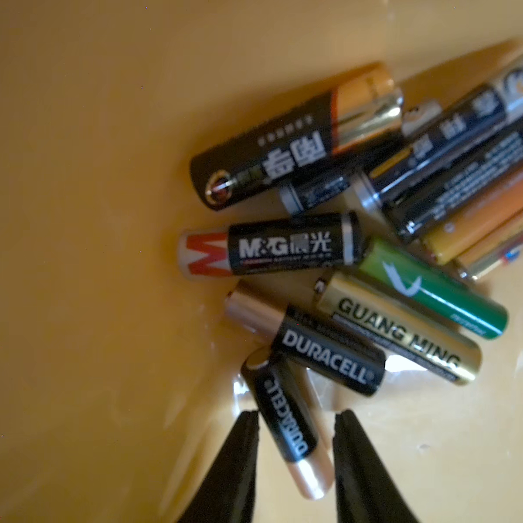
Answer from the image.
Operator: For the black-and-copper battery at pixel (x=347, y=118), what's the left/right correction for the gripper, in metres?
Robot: 0.011 right
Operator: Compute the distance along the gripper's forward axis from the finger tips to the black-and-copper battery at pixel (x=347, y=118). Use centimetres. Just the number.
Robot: 0.8
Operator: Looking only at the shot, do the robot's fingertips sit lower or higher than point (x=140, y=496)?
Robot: higher
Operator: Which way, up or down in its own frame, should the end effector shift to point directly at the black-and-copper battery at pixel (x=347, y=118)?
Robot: up
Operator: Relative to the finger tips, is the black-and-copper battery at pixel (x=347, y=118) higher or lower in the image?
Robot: higher
